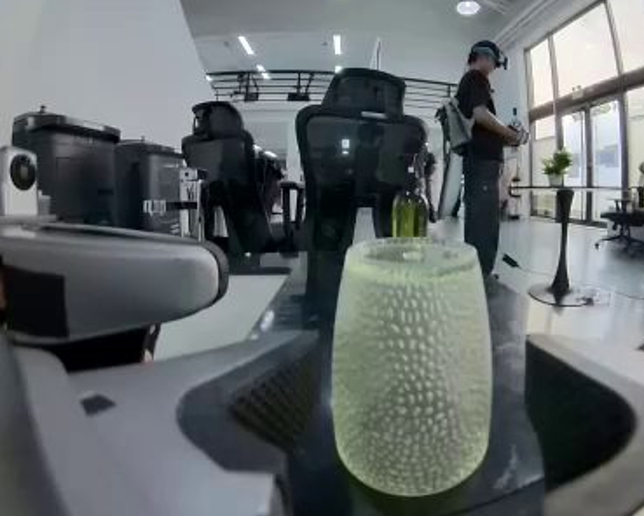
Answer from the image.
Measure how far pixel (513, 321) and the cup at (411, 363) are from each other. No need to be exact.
0.24 m.
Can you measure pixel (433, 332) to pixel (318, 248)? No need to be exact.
1.01 m.
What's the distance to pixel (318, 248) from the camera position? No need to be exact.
1.09 m.
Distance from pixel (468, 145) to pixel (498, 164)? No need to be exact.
0.23 m.
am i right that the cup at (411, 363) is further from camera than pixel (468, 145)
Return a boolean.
False
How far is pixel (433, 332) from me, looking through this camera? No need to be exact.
0.09 m.
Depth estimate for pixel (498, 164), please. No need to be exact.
1.29 m.
